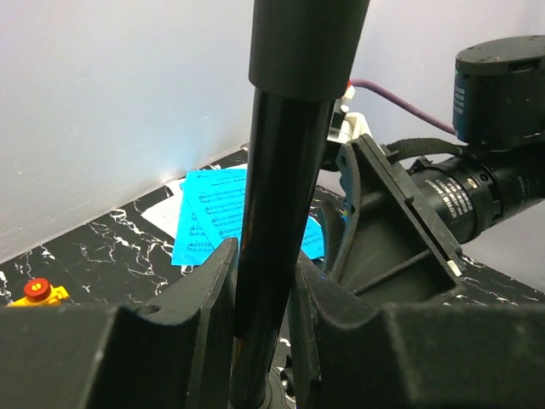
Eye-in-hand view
How far does the spot at pixel column 479, row 213 sit from the spot at pixel column 236, row 93? Report lengths in mm.
660
Does the camera see the spot at pixel column 108, row 135 at a greater distance than the spot at pixel column 410, row 288? True or false?
true
How far does the camera sit from the spot at pixel column 395, row 31? Report lengths in mm.
586
